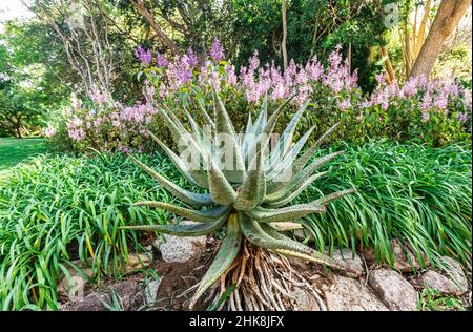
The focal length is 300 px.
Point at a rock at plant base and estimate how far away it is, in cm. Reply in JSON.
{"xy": [120, 290], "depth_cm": 136.1}
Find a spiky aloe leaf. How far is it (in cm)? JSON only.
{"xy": [183, 228], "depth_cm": 106.7}
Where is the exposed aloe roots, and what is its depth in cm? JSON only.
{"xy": [261, 283], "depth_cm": 113.1}
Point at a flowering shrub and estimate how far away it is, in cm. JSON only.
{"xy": [260, 81], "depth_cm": 253.7}
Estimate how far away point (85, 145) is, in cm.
324.7
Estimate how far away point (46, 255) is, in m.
1.399
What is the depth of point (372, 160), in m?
1.943
